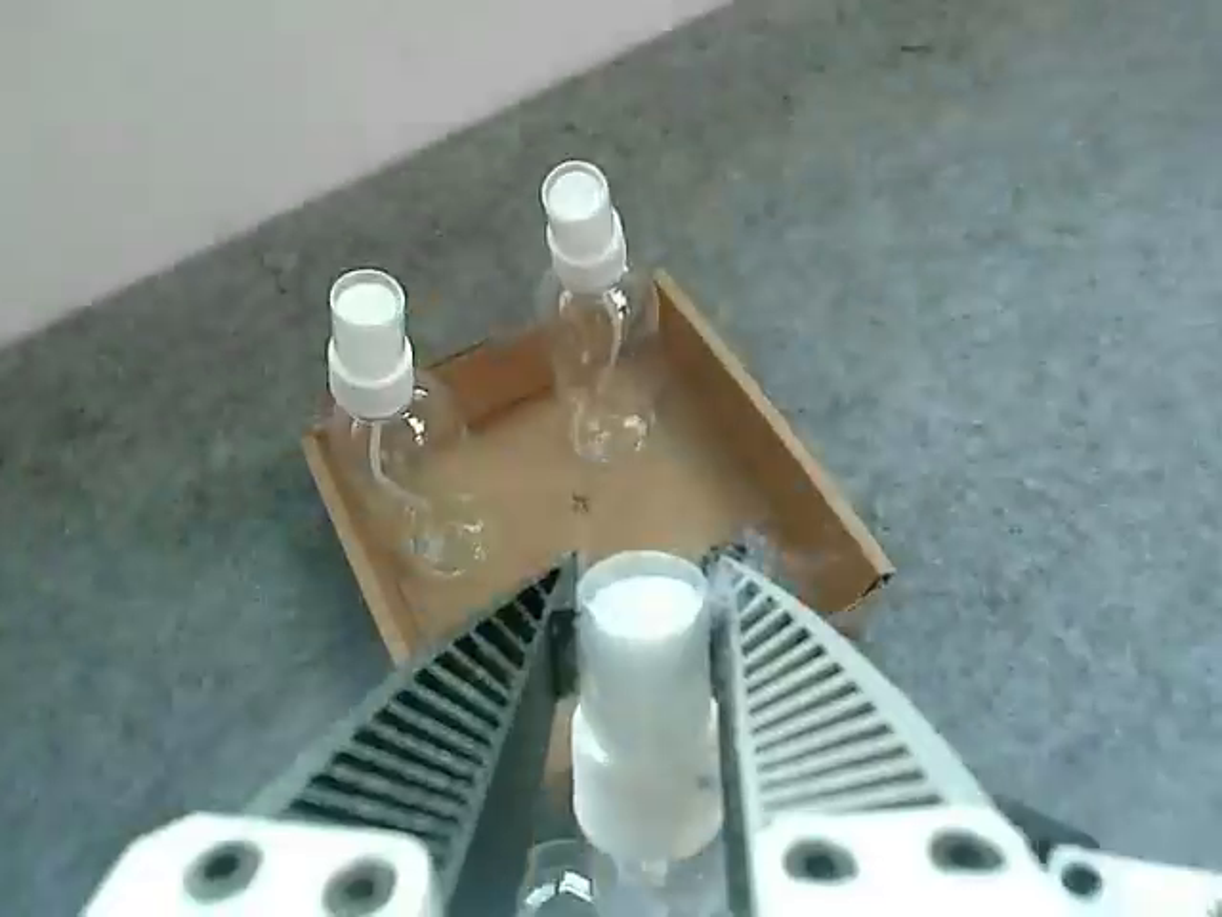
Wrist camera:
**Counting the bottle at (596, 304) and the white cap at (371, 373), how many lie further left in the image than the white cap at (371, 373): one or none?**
none

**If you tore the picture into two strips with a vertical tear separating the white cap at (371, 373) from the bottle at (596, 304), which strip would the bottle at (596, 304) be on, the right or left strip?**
right

